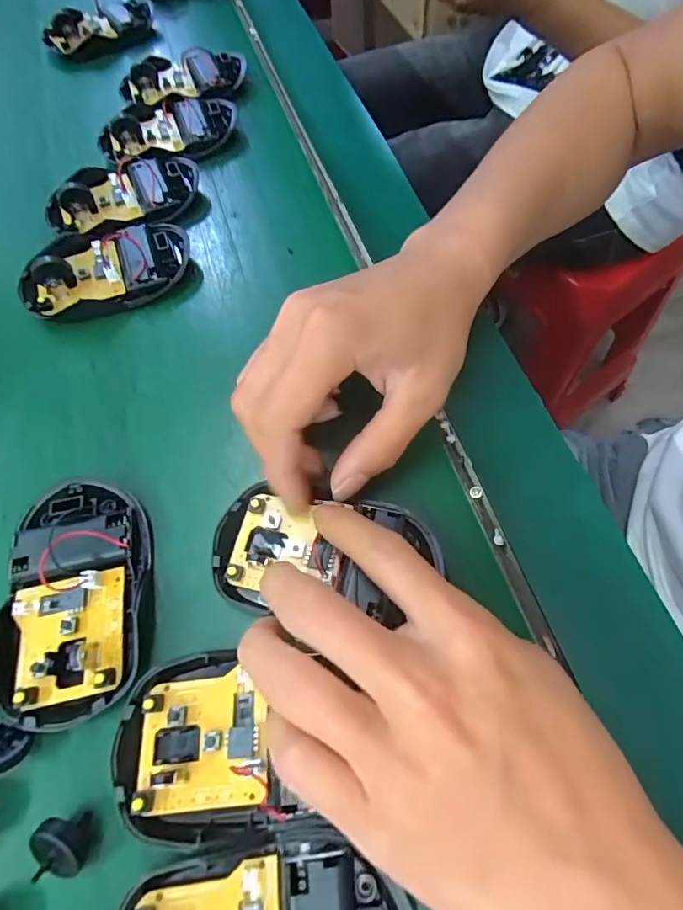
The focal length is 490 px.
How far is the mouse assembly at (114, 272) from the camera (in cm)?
29.0
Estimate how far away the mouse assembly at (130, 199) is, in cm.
31.9
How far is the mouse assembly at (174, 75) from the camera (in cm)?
37.8
